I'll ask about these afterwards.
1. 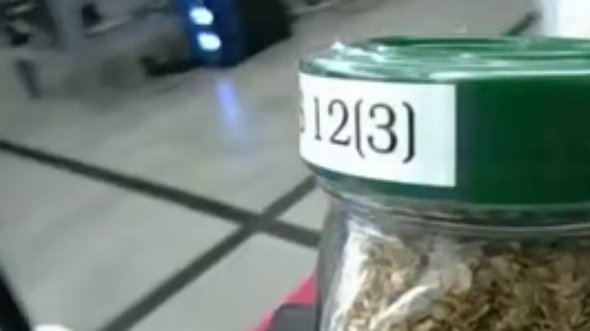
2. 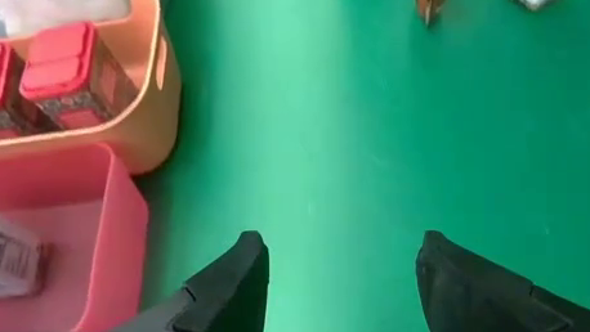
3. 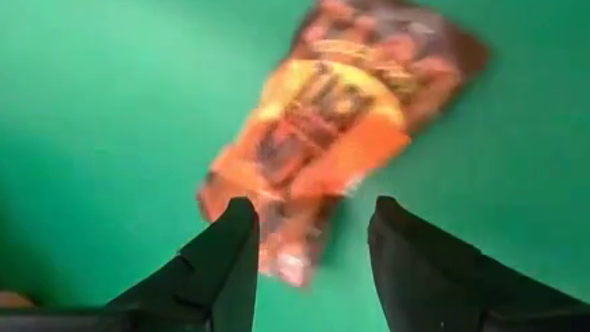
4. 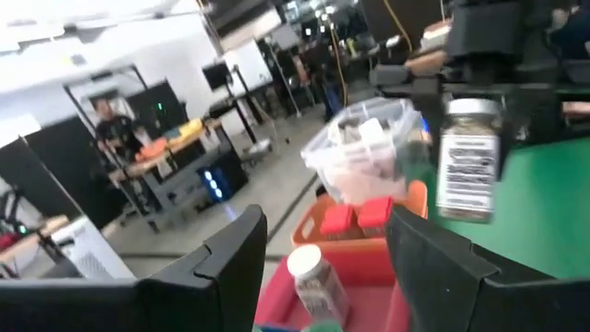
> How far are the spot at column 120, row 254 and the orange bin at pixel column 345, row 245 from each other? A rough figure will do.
about 4.00m
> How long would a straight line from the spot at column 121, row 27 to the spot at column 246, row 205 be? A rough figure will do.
about 3.36m
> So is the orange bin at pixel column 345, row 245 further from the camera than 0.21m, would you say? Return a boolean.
true
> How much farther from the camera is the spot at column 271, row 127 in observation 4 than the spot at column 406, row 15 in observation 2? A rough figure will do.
5.56m
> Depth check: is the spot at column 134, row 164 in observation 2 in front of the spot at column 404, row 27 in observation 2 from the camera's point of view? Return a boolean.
true
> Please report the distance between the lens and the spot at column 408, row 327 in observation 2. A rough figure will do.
about 0.25m
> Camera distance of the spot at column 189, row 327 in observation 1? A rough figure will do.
about 1.84m
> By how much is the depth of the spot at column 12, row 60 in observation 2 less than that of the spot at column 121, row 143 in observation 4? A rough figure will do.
3.29m
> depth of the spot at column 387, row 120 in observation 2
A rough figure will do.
about 0.33m
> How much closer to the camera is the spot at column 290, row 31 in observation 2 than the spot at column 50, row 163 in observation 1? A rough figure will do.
2.65m
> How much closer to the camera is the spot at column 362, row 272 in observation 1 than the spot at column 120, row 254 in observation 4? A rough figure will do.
3.53m
